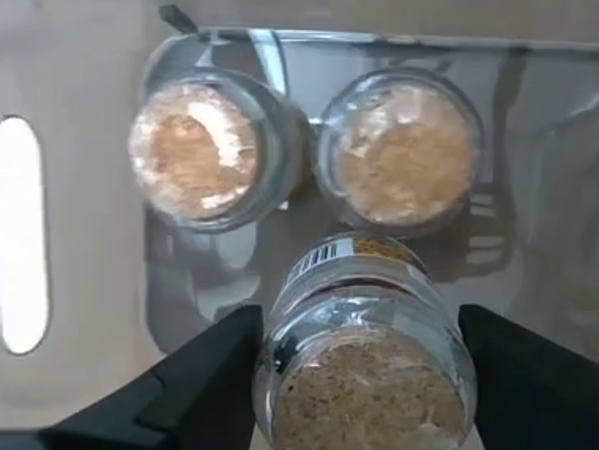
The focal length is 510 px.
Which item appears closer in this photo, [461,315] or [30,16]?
[461,315]

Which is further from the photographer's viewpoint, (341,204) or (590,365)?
(341,204)

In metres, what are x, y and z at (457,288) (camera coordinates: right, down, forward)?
(0.056, 0.022, 0.178)

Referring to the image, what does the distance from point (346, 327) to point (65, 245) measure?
0.14m

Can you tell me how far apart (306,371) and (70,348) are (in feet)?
0.49

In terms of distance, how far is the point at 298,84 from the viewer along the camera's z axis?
0.561 ft

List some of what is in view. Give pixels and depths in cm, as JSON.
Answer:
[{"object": "grey tray", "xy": [79, 67], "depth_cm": 17.7}, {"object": "brown-topped jar", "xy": [364, 384], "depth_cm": 7.7}]

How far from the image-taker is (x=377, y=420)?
0.257 ft

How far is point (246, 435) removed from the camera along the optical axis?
0.09 m

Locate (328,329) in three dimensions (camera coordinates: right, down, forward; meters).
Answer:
(0.005, 0.017, 0.081)

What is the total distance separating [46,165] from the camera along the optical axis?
0.606 ft

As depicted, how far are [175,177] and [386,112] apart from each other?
4.9cm

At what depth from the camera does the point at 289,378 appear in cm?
7.9

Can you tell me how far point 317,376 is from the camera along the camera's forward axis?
0.08m

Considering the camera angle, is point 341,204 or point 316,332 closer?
point 316,332

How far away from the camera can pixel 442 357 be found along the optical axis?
0.08 meters

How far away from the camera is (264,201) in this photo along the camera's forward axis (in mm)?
120

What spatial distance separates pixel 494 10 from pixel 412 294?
0.11m
